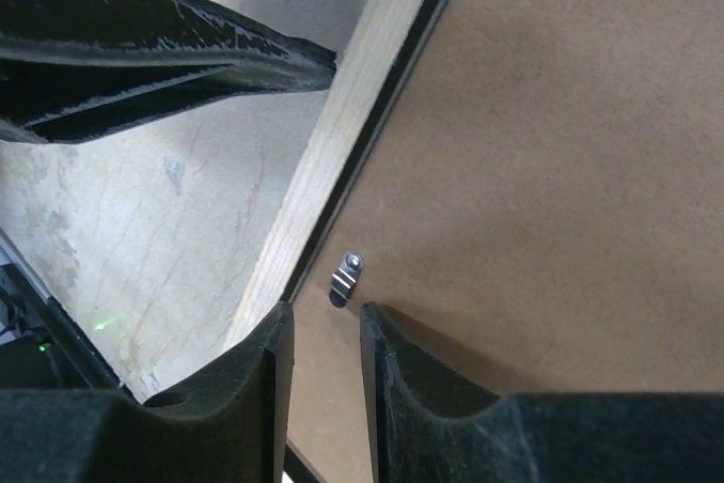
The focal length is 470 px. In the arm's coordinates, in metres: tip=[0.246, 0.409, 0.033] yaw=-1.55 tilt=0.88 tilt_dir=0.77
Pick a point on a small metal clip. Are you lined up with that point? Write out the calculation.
Small metal clip: at (345, 277)
Spot straight below the gripper: (348, 301)
Gap right in the picture ≈ -0.001 m
Gap up in the picture ≈ 0.008 m
Picture right, in the arm's axes = (cos(yaw), sin(yaw)) = (cos(-1.55), sin(-1.55)) = (0.021, -1.000)
Picture up, in the arm's axes = (-sin(yaw), cos(yaw)) = (1.000, 0.021)
Move = gap right * picture right + gap up * picture up = -0.001 * (0.021, -1.000) + 0.008 * (1.000, 0.021) = (0.008, 0.001) m
Goal = tip + move = (0.246, 0.409) + (0.008, 0.001) = (0.254, 0.410) m
Distance to move = sqrt(0.008^2 + 0.001^2) = 0.008 m
Lined up (within 0.02 m)? 0.008 < 0.02, so yes
